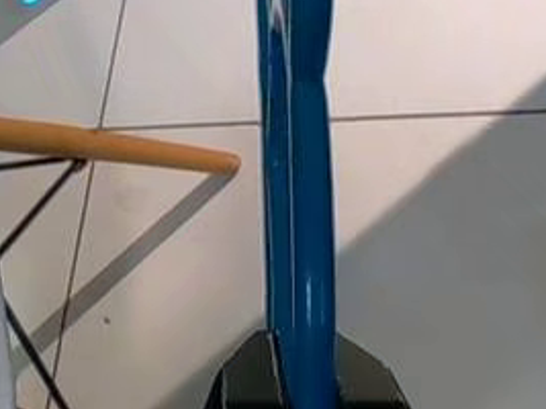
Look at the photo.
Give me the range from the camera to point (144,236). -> 35 inches
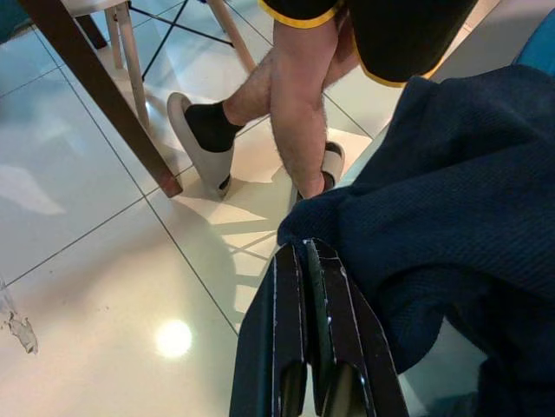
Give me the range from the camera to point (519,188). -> 3 inches
